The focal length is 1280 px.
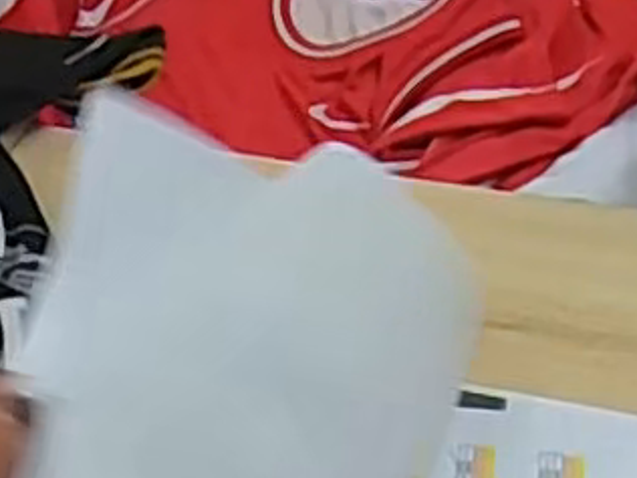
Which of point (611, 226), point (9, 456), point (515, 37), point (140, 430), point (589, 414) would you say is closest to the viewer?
point (9, 456)

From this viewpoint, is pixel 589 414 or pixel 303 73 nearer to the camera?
pixel 589 414

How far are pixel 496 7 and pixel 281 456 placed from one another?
2.003 ft

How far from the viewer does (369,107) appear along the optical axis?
0.916 meters

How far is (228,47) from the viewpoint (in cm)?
101.7

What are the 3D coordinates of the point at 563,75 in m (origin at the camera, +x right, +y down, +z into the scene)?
(0.170, -0.113, 0.880)

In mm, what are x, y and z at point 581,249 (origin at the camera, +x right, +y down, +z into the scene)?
(129, 5, 626)

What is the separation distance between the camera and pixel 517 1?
93.9 cm

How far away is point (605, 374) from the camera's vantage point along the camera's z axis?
1.863ft

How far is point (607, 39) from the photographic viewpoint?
91.1 cm

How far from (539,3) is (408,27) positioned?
3.94 inches

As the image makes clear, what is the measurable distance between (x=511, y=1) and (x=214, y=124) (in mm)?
238

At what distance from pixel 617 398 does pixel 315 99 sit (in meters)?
0.443

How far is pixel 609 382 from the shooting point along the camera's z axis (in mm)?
562

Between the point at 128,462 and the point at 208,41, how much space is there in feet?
2.373

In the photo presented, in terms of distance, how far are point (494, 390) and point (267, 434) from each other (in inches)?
7.88

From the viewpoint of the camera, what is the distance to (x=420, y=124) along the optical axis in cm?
84.9

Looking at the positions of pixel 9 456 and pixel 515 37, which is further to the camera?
pixel 515 37

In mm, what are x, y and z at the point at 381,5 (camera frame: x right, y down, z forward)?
(49, -179, 971)

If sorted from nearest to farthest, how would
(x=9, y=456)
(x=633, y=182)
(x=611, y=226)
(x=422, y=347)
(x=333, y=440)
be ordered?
1. (x=9, y=456)
2. (x=333, y=440)
3. (x=422, y=347)
4. (x=611, y=226)
5. (x=633, y=182)

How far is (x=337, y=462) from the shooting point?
0.411 m

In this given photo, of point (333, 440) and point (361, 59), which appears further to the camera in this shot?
point (361, 59)

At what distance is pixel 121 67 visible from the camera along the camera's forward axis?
0.762m
